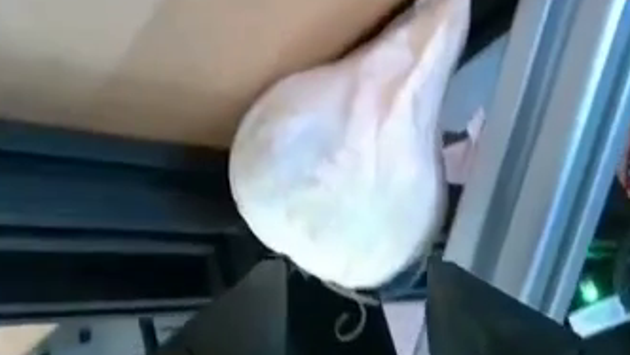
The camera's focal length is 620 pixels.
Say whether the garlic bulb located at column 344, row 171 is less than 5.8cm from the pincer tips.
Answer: Yes
